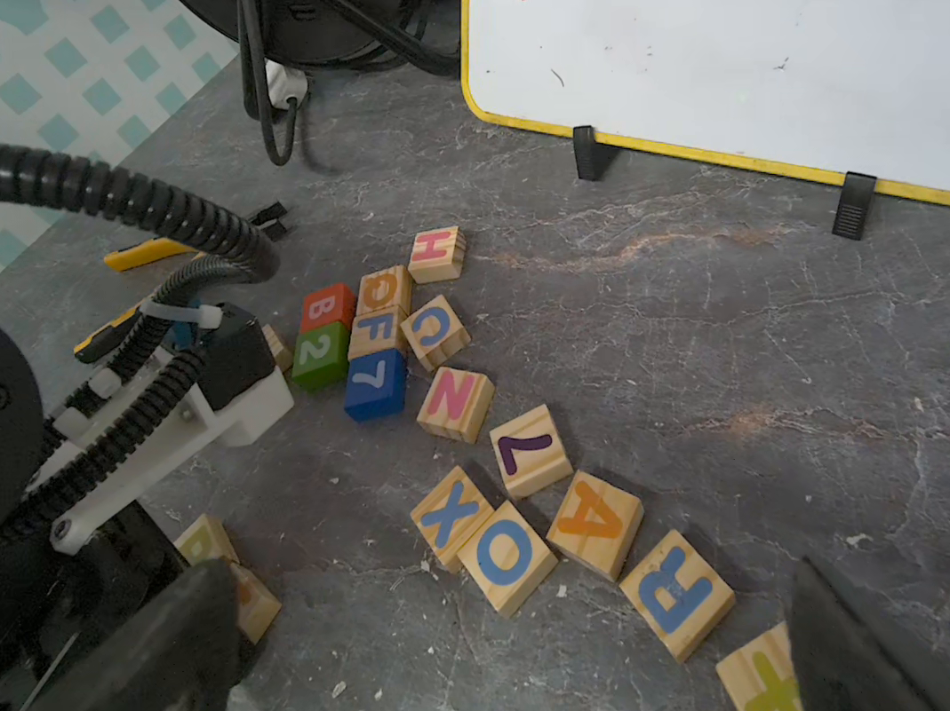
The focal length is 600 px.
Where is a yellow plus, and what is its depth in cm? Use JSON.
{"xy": [778, 699], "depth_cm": 19.3}
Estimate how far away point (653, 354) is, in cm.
29.9
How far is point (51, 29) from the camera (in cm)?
63.9
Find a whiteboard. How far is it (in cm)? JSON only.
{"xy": [884, 15], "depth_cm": 27.1}
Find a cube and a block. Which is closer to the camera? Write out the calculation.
Cube: at (505, 556), depth ≈ 24.8 cm
Block: at (682, 600), depth ≈ 21.8 cm
Compare the depths: 21.8 < 24.8
Closer: block
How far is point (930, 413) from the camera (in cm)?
24.3
